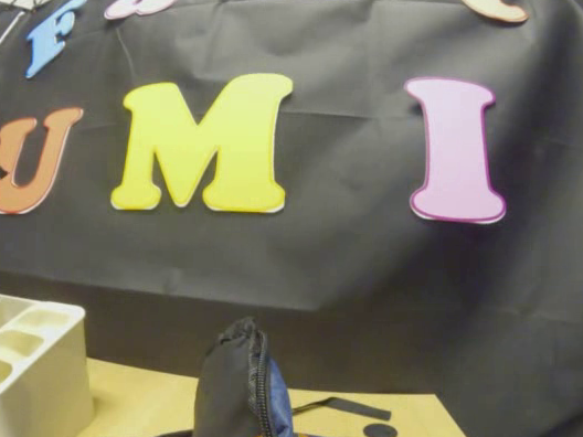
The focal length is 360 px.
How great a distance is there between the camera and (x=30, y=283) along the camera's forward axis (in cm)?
67.1

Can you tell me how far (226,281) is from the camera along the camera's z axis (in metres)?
0.607

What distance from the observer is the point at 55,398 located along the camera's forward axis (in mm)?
329

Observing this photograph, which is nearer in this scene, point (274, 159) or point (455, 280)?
point (455, 280)

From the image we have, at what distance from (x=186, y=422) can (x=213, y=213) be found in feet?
1.313

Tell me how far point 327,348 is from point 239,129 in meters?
0.469

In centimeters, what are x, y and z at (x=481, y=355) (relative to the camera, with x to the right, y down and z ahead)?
(34.7, 25.2, 53.9)

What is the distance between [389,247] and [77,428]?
571mm

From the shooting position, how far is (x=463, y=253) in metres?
0.544

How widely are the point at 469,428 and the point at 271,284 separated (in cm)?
49.6

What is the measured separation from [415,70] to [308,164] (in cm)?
30.0

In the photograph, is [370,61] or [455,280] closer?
[455,280]

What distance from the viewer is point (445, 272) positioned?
551 mm

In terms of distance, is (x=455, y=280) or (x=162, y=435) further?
(x=455, y=280)

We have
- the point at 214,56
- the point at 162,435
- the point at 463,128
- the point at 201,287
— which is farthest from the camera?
the point at 214,56

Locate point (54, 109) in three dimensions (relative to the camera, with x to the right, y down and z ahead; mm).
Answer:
(-574, -362, 744)

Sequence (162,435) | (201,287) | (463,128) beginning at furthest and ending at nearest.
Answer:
1. (201,287)
2. (463,128)
3. (162,435)

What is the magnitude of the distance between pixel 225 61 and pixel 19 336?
26.08 inches

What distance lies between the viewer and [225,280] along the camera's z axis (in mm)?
608

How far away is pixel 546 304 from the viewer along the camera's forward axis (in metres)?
0.505

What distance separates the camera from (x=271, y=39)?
2.211 ft

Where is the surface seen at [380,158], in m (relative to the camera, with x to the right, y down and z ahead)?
(0.144, -0.118, 0.582)

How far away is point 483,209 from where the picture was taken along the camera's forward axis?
51.2 centimetres
